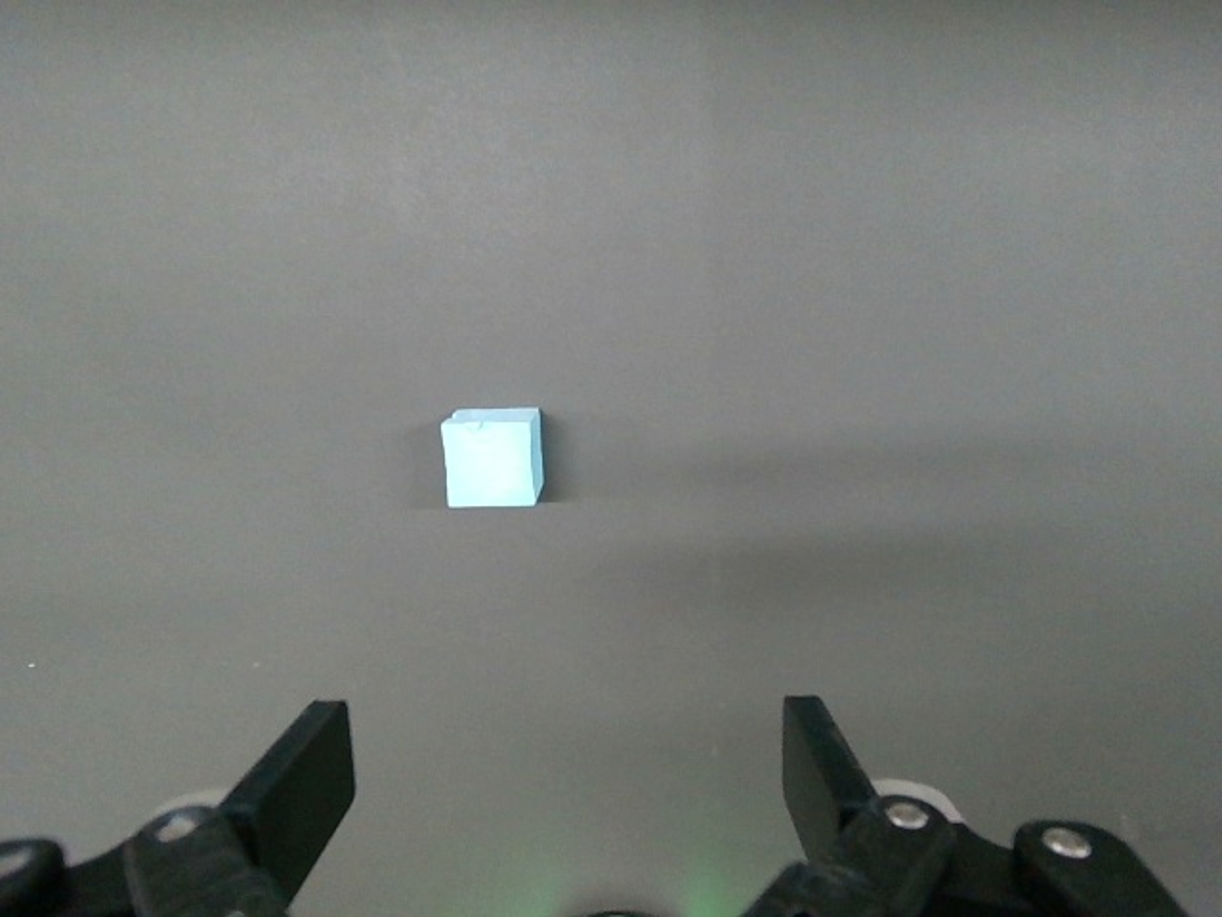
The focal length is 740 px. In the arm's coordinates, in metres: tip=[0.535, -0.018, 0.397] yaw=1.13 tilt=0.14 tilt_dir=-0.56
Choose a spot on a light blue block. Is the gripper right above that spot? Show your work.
Light blue block: pixel (493, 447)
Where the gripper would land: (611, 430)
Gap right in the image ≈ -0.079 m
Gap up in the image ≈ -0.001 m
Image right, in the arm's axes = (cos(yaw), sin(yaw)) = (cos(1.13), sin(1.13)) = (0.427, 0.904)
Image up, in the arm's axes = (-sin(yaw), cos(yaw)) = (-0.904, 0.427)
Move = gap right × image right + gap up × image up = -0.079 × (0.427, 0.904) + (-0.001) × (-0.904, 0.427) = (-0.033, -0.072) m
Target = tip + move = (0.535, -0.018) + (-0.033, -0.072) = (0.502, -0.090) m
Length of the move = √((-0.033)² + (-0.072)²) = 0.079 m
Lined up (within 0.02 m)? 0.079 ≥ 0.02, so no
